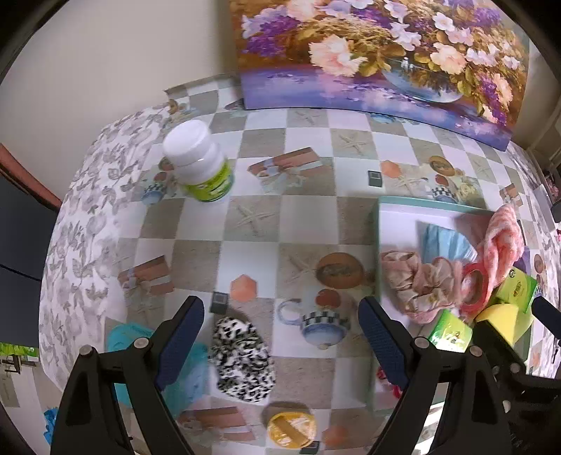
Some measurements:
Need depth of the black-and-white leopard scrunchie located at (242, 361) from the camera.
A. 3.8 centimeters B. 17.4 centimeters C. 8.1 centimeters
B

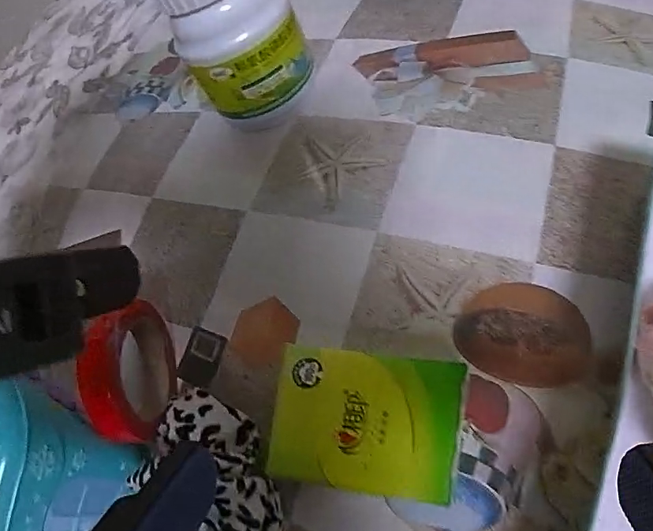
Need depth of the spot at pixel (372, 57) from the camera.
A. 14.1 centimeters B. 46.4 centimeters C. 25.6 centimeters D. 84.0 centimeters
C

